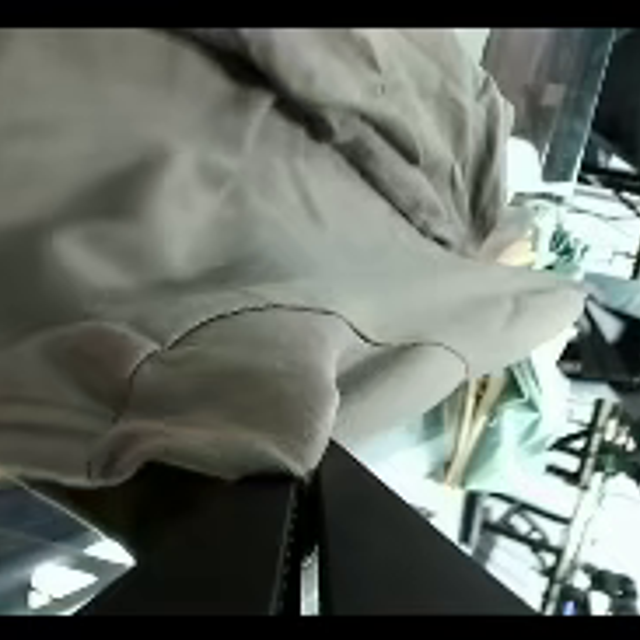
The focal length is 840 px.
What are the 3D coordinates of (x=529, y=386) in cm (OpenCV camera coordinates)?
(23.2, 7.4, 93.3)

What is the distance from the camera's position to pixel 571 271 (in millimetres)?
982

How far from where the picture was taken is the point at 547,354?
934 millimetres

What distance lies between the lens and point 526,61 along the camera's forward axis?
0.876 metres

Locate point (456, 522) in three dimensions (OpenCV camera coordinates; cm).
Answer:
(18.6, 27.7, 114.2)

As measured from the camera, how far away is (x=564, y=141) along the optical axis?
3.643 feet

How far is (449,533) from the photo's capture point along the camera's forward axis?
3.688ft

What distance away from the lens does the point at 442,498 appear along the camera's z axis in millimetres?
1027

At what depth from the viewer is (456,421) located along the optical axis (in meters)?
0.967

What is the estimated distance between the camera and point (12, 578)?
36.5 cm

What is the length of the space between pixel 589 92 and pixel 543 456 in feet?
1.648

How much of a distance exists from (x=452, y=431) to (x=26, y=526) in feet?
2.173

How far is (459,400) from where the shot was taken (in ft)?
3.155

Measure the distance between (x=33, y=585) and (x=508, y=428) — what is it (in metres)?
0.682

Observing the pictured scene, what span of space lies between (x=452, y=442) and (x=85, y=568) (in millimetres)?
622

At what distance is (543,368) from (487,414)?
0.269 ft

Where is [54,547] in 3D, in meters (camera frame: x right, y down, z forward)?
(-0.123, 0.105, 0.384)
